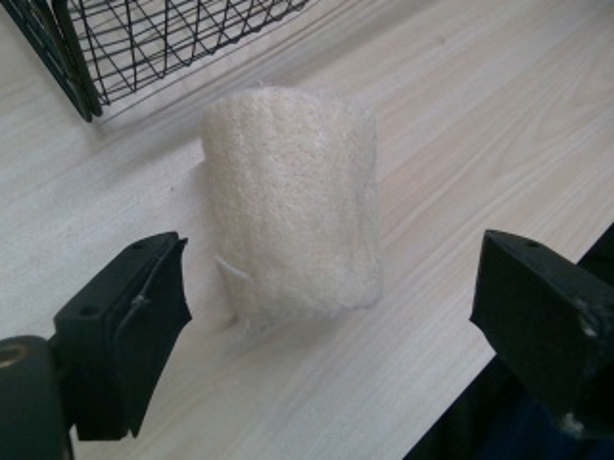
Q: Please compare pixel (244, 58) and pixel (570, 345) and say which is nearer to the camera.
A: pixel (570, 345)
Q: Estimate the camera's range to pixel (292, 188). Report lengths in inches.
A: 5.2 in
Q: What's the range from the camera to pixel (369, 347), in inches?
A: 7.8 in
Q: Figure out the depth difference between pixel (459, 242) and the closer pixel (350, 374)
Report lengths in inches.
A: 1.2 in
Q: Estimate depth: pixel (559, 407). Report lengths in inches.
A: 2.9 in
